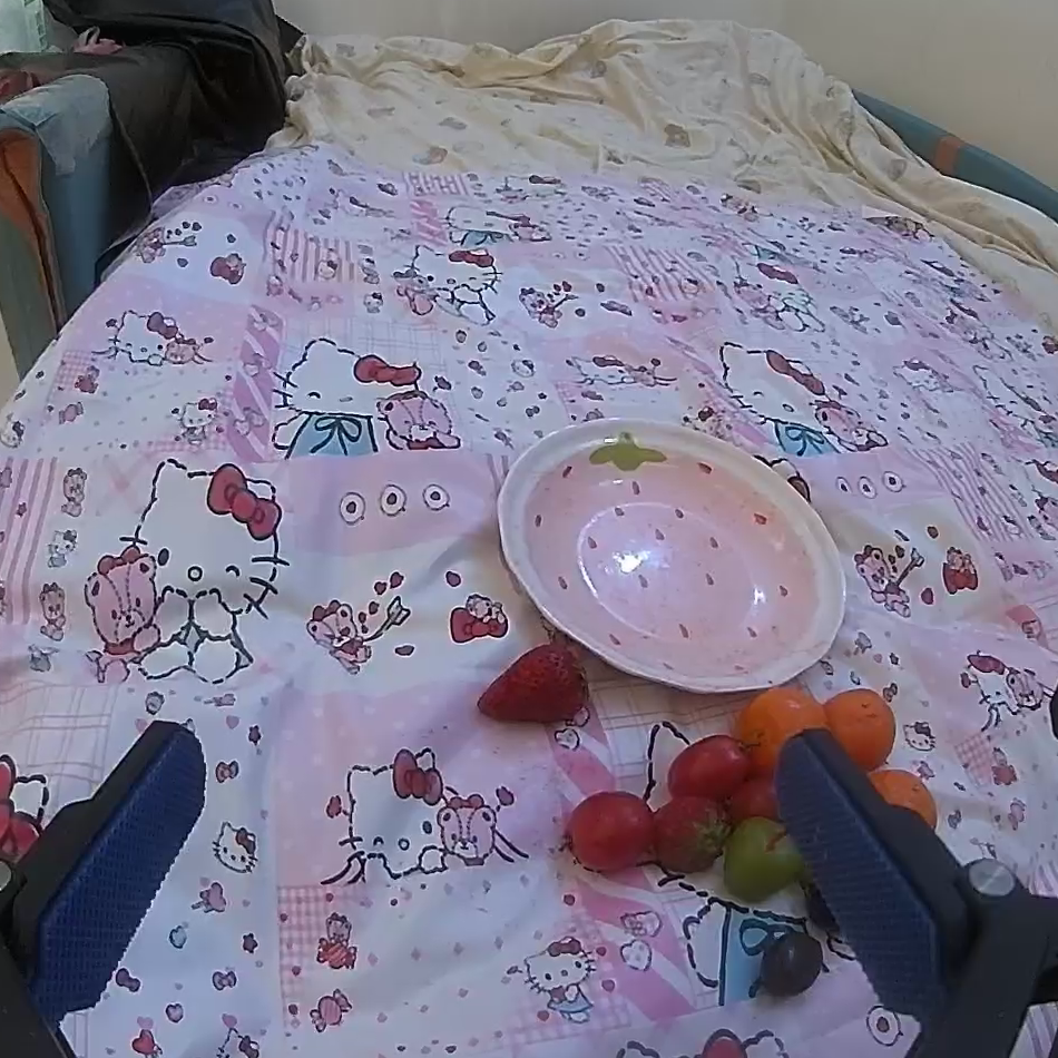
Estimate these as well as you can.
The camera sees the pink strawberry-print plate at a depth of 15 inches.
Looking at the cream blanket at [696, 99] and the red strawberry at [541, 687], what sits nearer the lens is the red strawberry.
